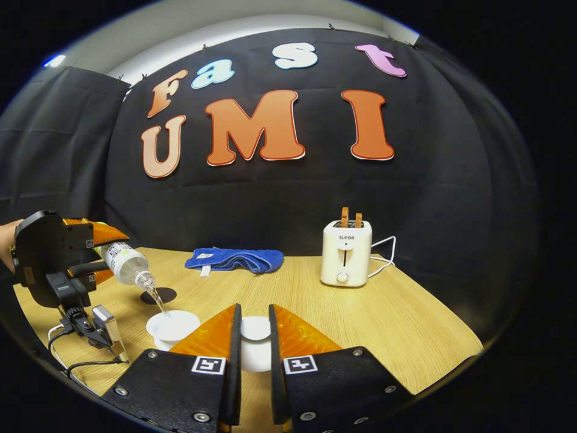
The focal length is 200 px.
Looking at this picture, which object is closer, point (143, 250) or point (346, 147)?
point (346, 147)

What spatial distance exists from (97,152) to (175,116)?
617 mm

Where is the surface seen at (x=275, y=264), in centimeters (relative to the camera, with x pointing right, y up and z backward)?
(-3.6, -16.6, -56.4)

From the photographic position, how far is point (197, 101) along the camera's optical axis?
2.025 ft

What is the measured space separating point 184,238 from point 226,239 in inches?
7.91

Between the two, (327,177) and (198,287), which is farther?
(327,177)

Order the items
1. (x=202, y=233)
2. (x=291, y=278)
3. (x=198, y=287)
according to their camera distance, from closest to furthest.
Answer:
(x=198, y=287)
(x=291, y=278)
(x=202, y=233)

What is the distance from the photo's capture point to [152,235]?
0.730m

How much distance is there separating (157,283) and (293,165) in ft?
1.899

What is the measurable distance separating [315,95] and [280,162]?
307mm

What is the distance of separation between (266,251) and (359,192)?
1.252 feet

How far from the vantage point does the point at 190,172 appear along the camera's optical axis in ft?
2.169

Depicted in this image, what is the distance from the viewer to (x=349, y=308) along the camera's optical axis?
0.328 metres

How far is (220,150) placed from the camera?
24.80 inches

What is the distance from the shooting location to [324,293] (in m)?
0.406

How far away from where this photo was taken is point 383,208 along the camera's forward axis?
568 mm

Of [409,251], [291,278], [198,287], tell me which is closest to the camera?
[198,287]

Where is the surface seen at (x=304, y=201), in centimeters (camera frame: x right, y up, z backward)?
(5.3, 5.6, -61.9)

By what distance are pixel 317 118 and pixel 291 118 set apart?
8.4 cm

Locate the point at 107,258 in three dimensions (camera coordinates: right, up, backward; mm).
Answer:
(-256, -69, -176)

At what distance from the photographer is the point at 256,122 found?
0.586m

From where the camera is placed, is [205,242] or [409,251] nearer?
[409,251]

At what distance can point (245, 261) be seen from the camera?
56.2cm
